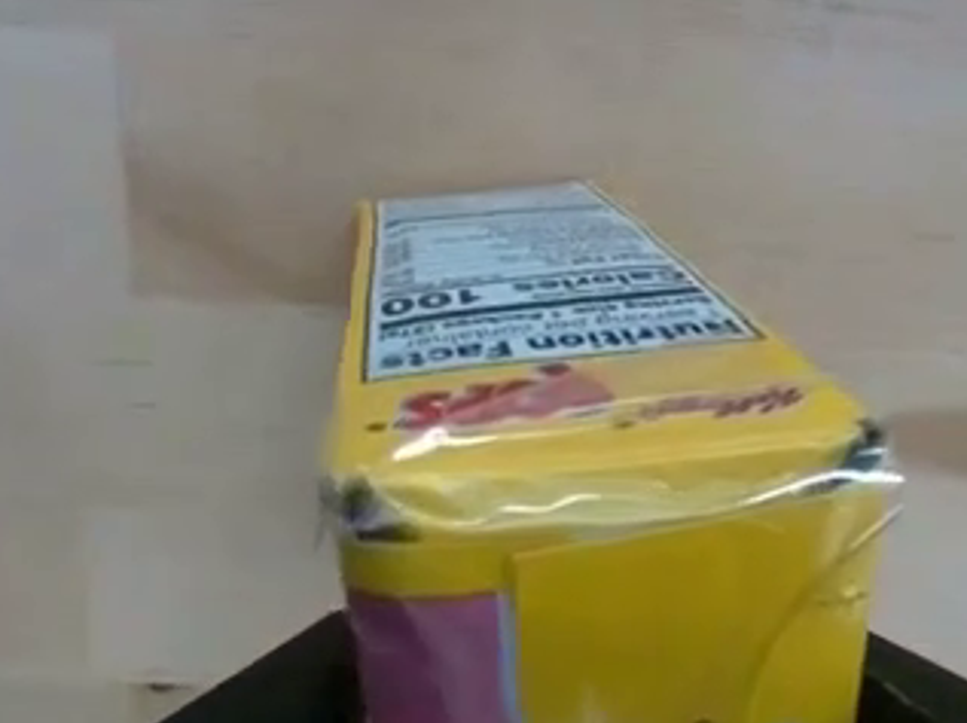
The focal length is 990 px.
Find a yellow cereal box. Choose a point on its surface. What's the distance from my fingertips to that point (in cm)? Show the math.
Where the fingertips would meet: at (595, 660), depth ≈ 11.0 cm
Yellow cereal box: at (608, 633), depth ≈ 8.0 cm
Forward = object depth - fingertip depth = 8.0 - 11.0 = -3.0 cm
Right of the fingertips ≈ -0.2 cm
Down from the fingertips ≈ -0.7 cm
Distance = sqrt(forward^2 + right^2 + down^2) = sqrt((-3.0)^2 + (-0.2)^2 + (-0.7)^2) = 3.1 cm
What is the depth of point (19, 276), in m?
0.186
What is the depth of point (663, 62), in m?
0.179
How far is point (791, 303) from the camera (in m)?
0.202
